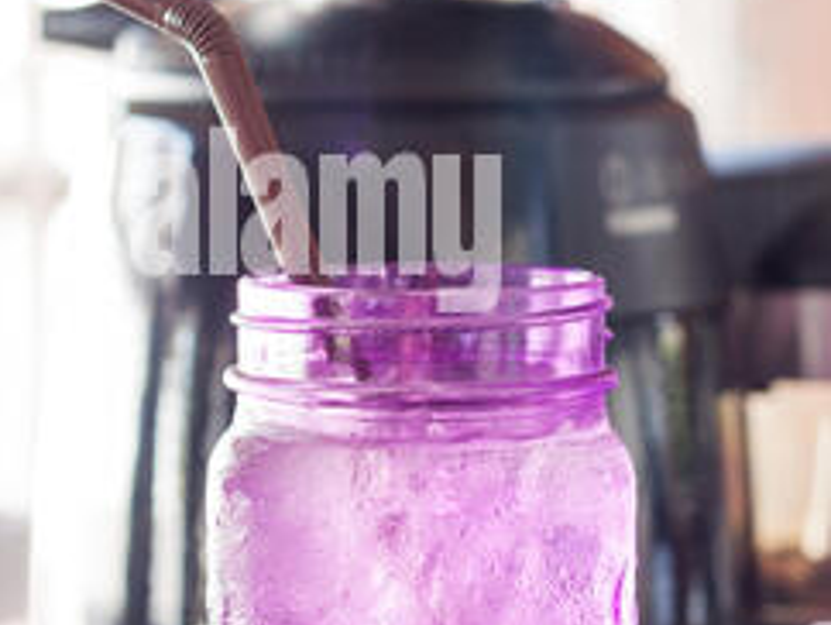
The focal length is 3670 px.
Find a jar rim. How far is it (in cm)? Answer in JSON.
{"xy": [424, 338], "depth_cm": 66.2}
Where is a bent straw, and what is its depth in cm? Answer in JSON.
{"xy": [190, 36], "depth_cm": 69.4}
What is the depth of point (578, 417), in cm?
68.3
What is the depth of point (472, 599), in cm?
66.9
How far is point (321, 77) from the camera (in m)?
0.882
